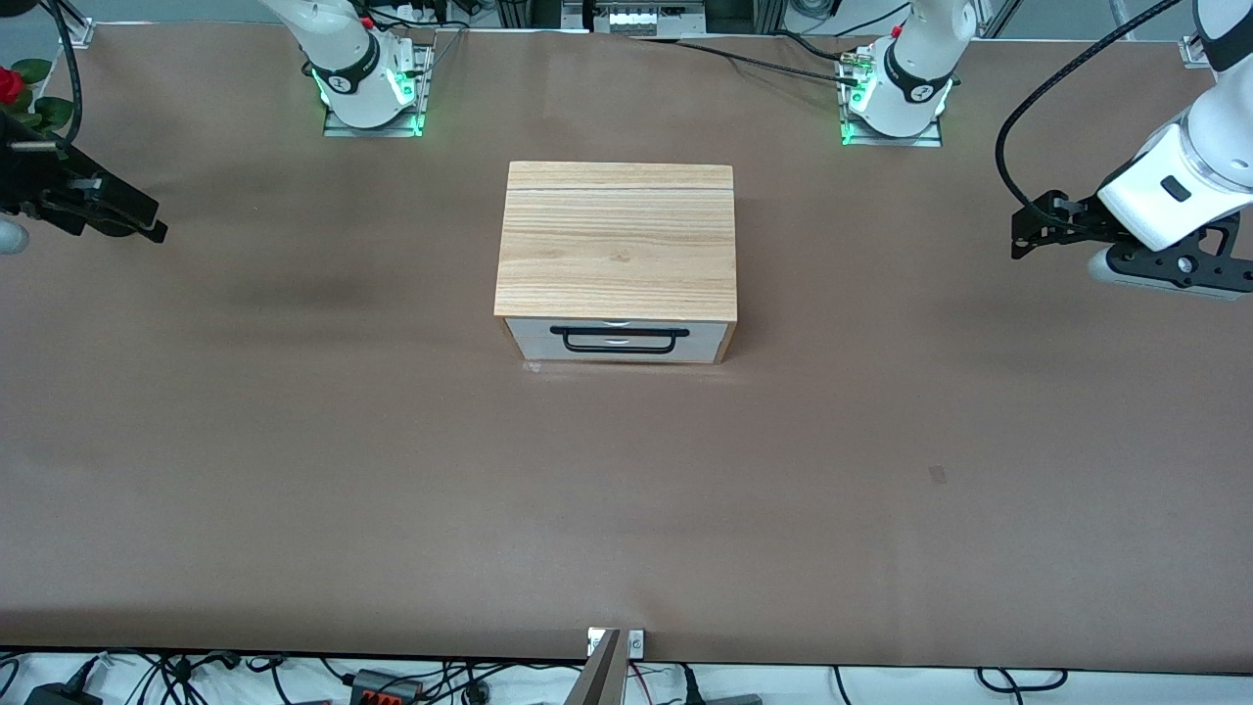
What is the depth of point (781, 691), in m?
0.95
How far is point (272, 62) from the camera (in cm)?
132.0
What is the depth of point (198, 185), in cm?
123.3
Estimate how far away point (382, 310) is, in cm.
114.4
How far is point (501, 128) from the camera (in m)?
1.27
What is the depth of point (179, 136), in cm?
126.6
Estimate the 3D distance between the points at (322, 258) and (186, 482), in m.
0.44
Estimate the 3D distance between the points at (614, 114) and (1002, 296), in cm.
80.3
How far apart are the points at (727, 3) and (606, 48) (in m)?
1.33
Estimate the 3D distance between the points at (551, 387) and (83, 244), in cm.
92.6
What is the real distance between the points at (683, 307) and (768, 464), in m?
0.32
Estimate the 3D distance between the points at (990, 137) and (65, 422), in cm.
176.2
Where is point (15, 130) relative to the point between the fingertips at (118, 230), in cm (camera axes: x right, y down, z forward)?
3.1, -5.6, -14.9
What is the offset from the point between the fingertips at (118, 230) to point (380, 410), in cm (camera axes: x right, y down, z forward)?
12.9, 23.0, 39.5
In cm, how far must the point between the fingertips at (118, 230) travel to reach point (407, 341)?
47.8
